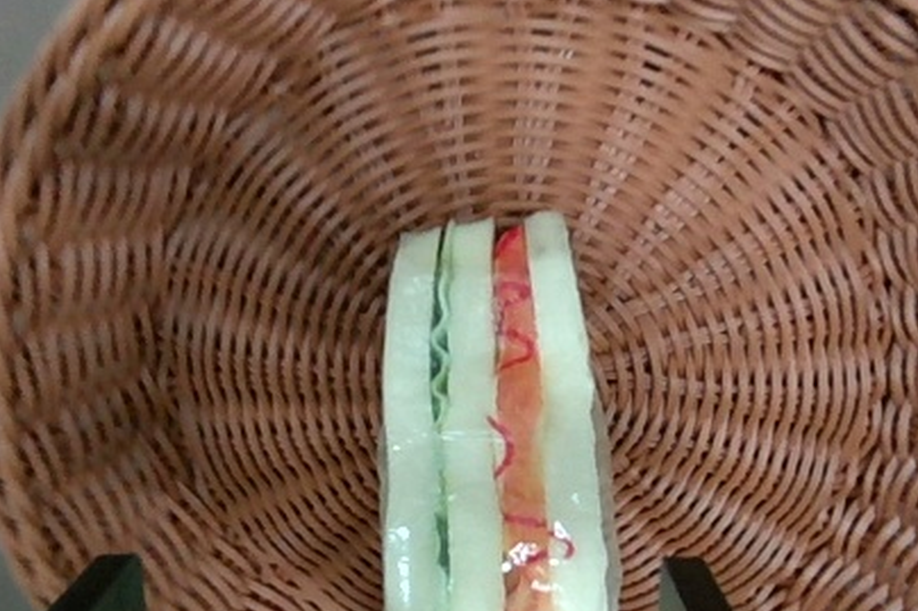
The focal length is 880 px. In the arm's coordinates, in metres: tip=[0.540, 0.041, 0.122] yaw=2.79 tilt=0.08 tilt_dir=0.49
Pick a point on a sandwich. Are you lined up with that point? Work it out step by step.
Sandwich: pixel (491, 575)
Spot straight below the gripper: (430, 476)
Error right in the image ~ 0.014 m
Error up in the image ~ -0.016 m
Image right, in the arm's axes = (cos(yaw), sin(yaw)) = (cos(2.79), sin(2.79)) = (-0.939, 0.344)
Image up, in the arm's axes = (-sin(yaw), cos(yaw)) = (-0.344, -0.939)
Move = error right * image right + error up * image up = 0.014 * (-0.939, 0.344) + (-0.016) * (-0.344, -0.939) = (-0.008, 0.020) m
Goal = tip + move = (0.540, 0.041) + (-0.008, 0.020) = (0.532, 0.061) m
Length of the move = sqrt((-0.008)**2 + 0.020**2) = 0.022 m
Lined up (within 0.02 m)? 0.022 >= 0.02, so no
